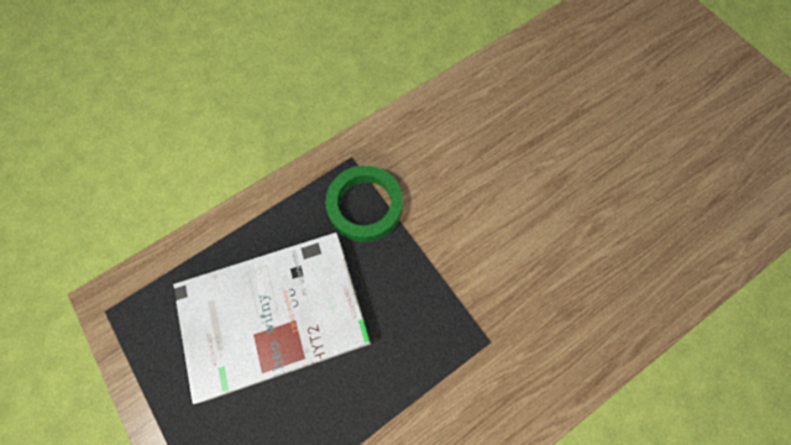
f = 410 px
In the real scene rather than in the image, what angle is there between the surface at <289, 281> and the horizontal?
About 0 degrees
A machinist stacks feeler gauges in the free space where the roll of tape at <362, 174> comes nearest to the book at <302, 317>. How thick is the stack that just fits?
About 8mm
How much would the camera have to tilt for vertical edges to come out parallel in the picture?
About 71 degrees
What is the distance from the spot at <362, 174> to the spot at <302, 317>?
About 213mm
